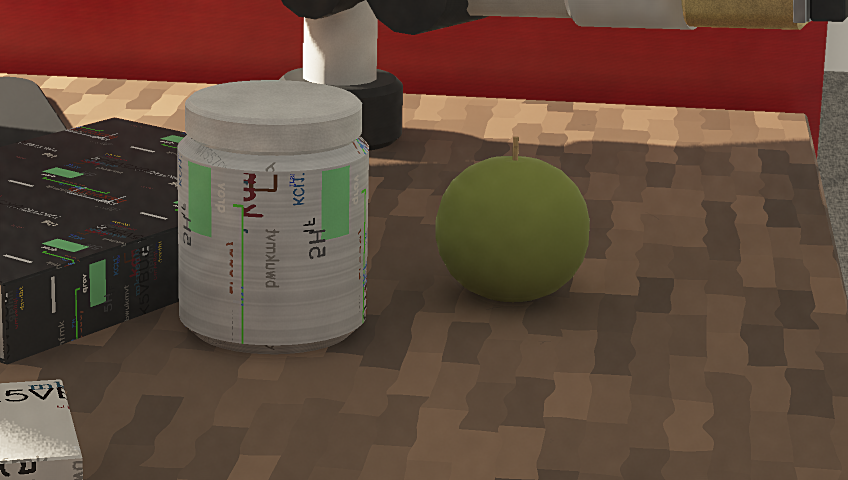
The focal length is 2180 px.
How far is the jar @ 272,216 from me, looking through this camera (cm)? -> Roughly 85.6 cm
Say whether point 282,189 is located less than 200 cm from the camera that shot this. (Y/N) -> Y
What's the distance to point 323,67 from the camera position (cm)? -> Roughly 118.7 cm
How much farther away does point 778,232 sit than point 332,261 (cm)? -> Roughly 19.1 cm
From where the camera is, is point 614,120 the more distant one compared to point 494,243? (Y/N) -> Y
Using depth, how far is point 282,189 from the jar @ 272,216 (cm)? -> Roughly 1.2 cm
